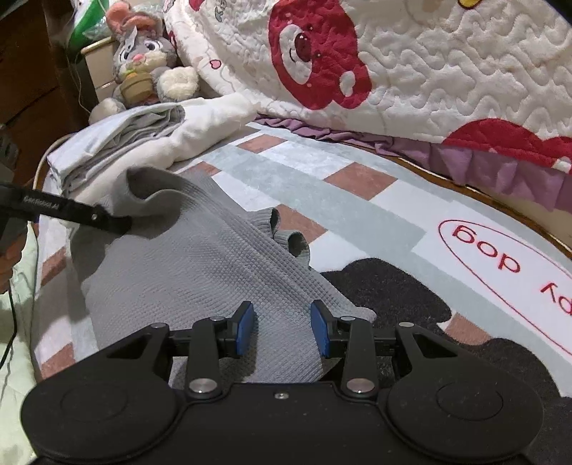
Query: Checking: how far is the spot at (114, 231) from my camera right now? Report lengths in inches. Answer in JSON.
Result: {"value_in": 7.0}
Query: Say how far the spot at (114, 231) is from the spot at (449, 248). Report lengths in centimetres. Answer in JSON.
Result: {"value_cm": 28.5}
